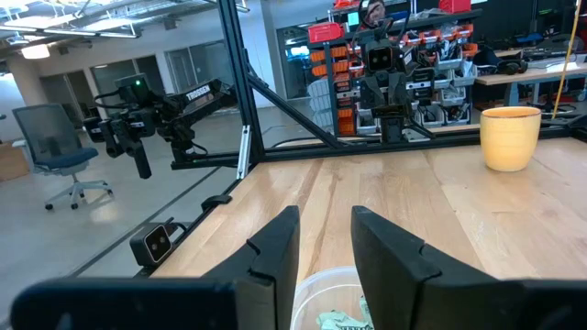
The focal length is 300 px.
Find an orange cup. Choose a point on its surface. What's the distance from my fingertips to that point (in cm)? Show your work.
Where the fingertips would meet: pixel (324, 217), depth ≈ 10.9 cm
Orange cup: pixel (510, 123), depth ≈ 48.9 cm
Ahead = object depth − fingertip depth = 48.9 − 10.9 = 38.0 cm
Right of the fingertips ≈ 34.7 cm
Down from the fingertips ≈ -9.2 cm
Total distance = √(ahead² + right² + down²) = √(38.0² + 34.7² + (-9.2)²) = 52.3 cm
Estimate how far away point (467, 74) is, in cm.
203.1
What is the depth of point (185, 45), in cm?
514.7
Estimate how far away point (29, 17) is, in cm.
443.5
